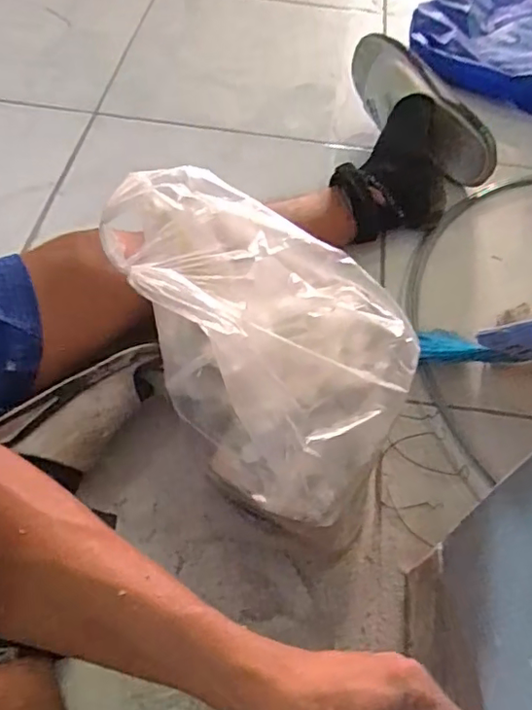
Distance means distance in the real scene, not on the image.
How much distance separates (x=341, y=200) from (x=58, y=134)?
426mm

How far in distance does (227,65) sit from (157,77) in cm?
11.0

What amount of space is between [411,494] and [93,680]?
0.294 meters

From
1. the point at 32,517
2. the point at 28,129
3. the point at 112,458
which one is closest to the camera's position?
the point at 32,517

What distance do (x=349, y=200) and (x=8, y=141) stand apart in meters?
0.485

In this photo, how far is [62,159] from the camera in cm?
76.1

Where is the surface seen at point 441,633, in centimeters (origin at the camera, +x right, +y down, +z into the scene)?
(11.2, 17.8, 35.7)

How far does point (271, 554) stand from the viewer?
473 millimetres

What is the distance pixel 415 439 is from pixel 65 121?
65.0 centimetres

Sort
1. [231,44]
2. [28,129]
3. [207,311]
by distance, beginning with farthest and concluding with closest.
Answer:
[231,44] → [28,129] → [207,311]

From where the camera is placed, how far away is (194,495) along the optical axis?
0.497m

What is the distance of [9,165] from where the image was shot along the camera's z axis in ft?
2.472

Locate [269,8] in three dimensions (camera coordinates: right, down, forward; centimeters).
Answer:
(0.8, -62.0, 103.9)

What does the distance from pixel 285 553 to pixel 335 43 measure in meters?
0.879

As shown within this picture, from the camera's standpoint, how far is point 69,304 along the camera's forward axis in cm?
49.3

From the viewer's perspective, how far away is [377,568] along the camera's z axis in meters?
0.470

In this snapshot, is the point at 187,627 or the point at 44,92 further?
the point at 44,92

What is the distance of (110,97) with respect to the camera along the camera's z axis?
860mm

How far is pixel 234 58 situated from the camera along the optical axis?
2.997ft

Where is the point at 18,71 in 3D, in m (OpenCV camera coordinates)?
(-0.354, -0.406, 0.840)

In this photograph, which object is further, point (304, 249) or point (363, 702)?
point (304, 249)

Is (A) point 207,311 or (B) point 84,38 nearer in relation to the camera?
(A) point 207,311

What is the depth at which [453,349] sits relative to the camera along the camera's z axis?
1.777ft
